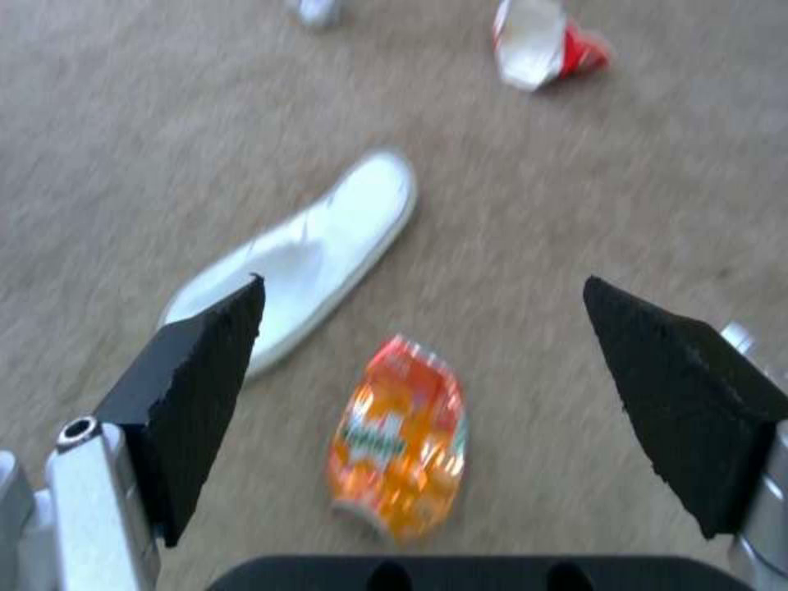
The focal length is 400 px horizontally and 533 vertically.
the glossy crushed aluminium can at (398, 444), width 8.8 centimetres
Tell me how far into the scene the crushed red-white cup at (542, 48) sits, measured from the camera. 48.3 centimetres
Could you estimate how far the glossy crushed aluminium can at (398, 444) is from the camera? 27.1 centimetres
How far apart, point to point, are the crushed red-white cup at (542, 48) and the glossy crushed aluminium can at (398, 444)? 41.0 centimetres
